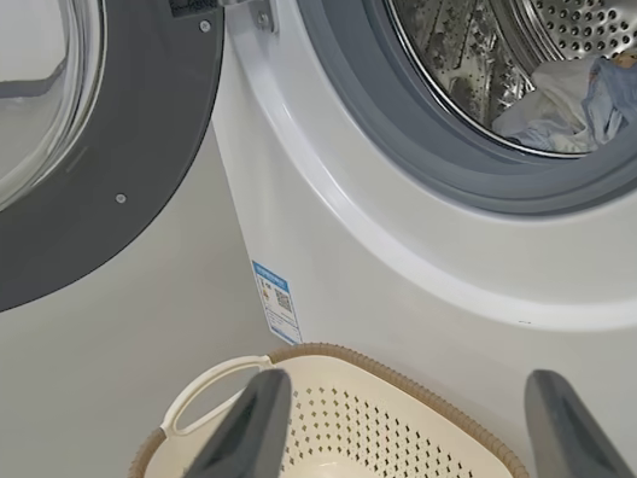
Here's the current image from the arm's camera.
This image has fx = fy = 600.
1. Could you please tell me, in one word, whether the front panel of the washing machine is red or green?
White.
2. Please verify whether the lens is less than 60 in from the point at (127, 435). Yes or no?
Yes
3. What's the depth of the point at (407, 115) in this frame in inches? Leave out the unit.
17.1
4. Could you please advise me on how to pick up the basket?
Grip it gently by the looped handle on its rim and keep it level as you lift.
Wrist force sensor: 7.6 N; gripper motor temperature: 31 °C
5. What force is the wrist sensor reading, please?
7.6 N
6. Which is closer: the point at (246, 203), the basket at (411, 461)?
basket at (411, 461)
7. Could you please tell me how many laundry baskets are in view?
There is one laundry basket in view.
